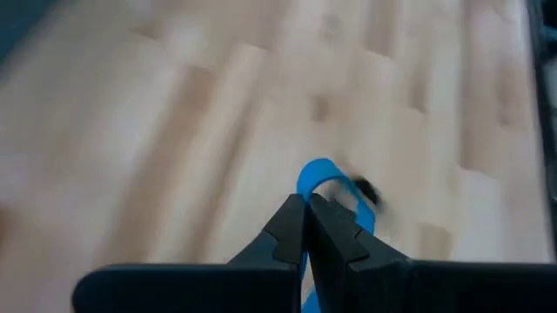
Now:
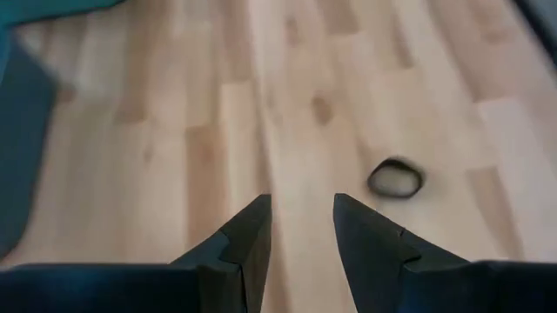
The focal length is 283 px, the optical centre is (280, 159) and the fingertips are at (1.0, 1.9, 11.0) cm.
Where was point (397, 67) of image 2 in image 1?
[407, 105]
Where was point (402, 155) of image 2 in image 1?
[373, 180]
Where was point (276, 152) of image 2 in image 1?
[259, 125]
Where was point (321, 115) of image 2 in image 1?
[319, 111]
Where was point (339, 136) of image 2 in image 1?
[325, 137]
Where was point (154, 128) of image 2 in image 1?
[162, 51]
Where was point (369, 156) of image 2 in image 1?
[343, 167]
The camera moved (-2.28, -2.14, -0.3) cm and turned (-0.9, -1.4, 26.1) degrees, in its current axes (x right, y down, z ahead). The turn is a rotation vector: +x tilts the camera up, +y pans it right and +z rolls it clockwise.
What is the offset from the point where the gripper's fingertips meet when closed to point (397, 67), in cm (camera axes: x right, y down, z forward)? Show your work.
Match in image 1: (407, 105)
Lens distortion: small
Without the rotation = (407, 105) rotated by (0.9, 1.4, -26.1) degrees = (377, 47)
Shift in x = 377 - 397 = -20 px
Pixels from centre = 377 - 280 = 97 px
Depth = (focal length · move right - pixels from centre · move ahead) / shift = (283 · (-2.28) - 97 · (-0.3)) / (-20) = (-645.24 - (-29.1)) / (-20) = -616.14 / (-20) = 30.8 cm
Right of the camera = (x - centre x) · depth / focal length = (397 - 280) · 30.8 / 283 = 12.7 cm
Down from the camera = (y - centre y) · depth / focal length = (67 - 159) · 30.8 / 283 = -10.0 cm
From the fingertips = (right, down, depth) - fingertips = (12.7, -10.0, 30.8) - (1.0, 1.9, 11.0) = (11.7, -11.9, 19.8) cm
Would the fingertips close on that exact spot? no
